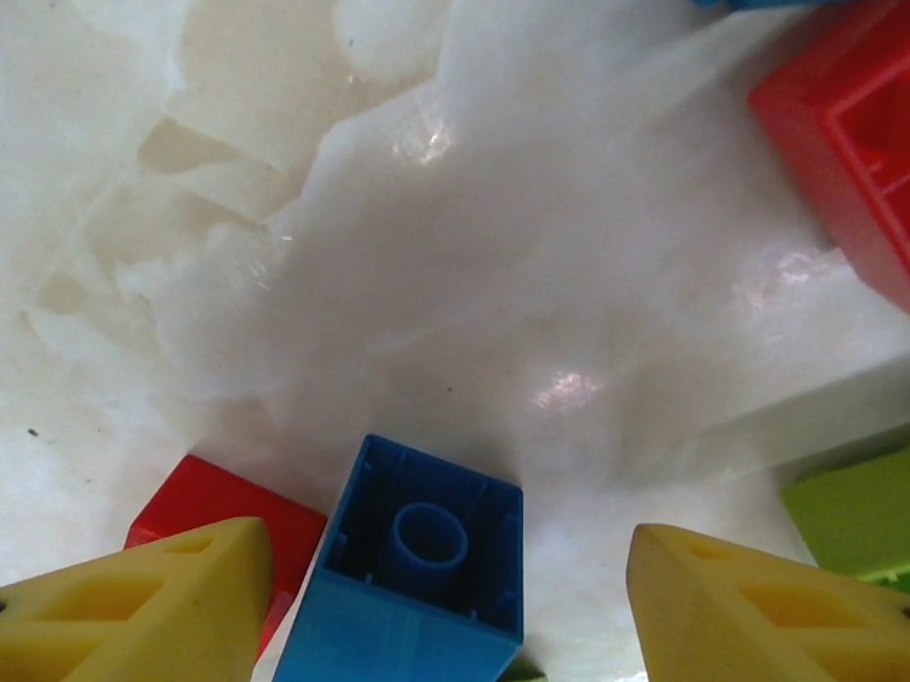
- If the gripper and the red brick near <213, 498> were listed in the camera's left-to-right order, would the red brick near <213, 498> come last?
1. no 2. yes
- 1.
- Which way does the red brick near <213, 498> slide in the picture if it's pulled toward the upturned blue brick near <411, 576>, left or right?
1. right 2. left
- 1.
